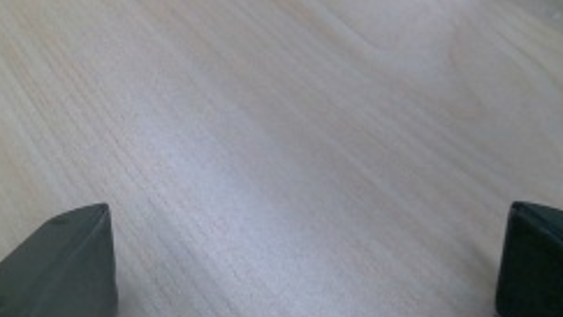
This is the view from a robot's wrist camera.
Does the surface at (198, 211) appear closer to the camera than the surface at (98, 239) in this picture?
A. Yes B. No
B
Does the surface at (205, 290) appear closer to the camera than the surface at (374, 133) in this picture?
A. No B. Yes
B
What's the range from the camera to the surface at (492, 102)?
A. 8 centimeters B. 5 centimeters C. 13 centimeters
C
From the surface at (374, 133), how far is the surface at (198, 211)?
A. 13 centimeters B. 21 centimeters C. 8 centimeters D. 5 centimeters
D
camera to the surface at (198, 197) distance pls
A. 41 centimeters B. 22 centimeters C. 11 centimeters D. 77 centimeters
C
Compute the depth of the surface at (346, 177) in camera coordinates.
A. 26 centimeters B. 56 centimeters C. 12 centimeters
C
